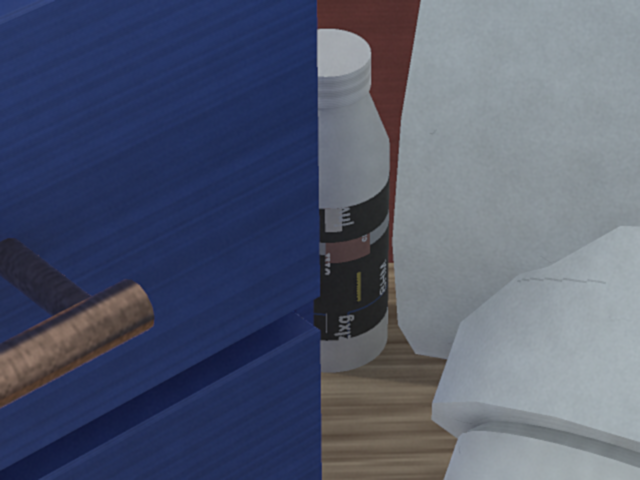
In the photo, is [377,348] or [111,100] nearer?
[111,100]

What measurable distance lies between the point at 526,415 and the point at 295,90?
13.8cm

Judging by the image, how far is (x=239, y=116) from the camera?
556 millimetres

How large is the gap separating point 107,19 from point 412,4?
79.7cm

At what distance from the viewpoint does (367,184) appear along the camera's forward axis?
91.2 cm

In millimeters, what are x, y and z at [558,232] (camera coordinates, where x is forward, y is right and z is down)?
(450, 41, -1)

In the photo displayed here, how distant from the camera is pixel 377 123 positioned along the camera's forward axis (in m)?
0.912

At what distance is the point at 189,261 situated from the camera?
56.7cm

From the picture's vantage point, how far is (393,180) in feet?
4.495

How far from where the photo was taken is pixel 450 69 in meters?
0.449

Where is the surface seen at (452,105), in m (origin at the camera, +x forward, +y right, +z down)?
(0.448, 0.023, -0.023)

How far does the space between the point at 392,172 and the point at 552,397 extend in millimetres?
927

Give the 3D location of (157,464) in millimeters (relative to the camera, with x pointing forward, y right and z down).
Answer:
(592, -37, 51)

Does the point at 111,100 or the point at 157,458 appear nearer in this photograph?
the point at 111,100

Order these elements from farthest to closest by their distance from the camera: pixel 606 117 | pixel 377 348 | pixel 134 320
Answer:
1. pixel 377 348
2. pixel 134 320
3. pixel 606 117

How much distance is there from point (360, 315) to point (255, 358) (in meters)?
0.346

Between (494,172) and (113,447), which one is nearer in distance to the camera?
(494,172)

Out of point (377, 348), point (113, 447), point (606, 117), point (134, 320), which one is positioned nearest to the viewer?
point (606, 117)

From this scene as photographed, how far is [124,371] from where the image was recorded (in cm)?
56.9

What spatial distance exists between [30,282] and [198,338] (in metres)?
0.072

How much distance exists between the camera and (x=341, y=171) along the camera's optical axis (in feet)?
2.968

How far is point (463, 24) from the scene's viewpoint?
1.472 feet

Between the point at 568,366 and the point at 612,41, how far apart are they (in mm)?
55
